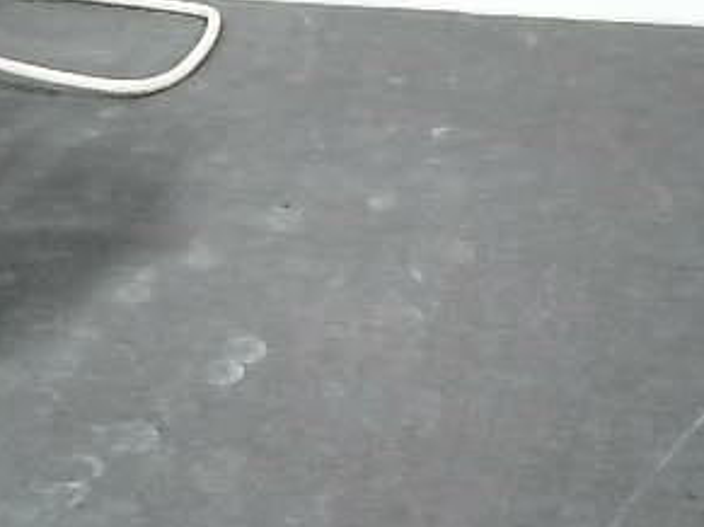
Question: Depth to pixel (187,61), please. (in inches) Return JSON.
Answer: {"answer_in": 24.2}

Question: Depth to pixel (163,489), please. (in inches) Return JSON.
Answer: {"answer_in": 12.2}

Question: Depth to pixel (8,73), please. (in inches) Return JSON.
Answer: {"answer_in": 23.4}

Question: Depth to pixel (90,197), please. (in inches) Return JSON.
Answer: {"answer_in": 18.7}

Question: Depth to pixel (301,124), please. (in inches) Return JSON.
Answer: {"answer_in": 21.6}

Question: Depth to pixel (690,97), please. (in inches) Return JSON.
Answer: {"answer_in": 23.1}

